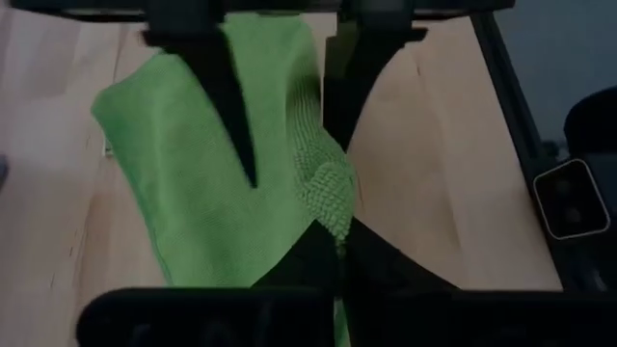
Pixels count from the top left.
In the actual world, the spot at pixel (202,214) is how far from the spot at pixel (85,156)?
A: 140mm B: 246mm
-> A
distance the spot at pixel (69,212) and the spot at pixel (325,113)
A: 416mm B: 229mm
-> B
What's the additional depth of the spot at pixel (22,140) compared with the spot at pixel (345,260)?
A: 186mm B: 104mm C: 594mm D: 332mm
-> A
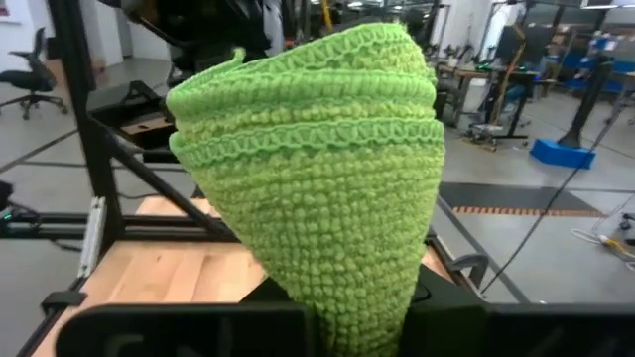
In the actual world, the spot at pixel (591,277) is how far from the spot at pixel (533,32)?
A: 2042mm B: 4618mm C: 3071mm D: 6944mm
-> C
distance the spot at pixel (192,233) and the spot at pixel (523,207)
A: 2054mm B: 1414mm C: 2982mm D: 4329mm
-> C
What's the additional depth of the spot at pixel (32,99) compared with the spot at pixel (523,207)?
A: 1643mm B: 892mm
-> B
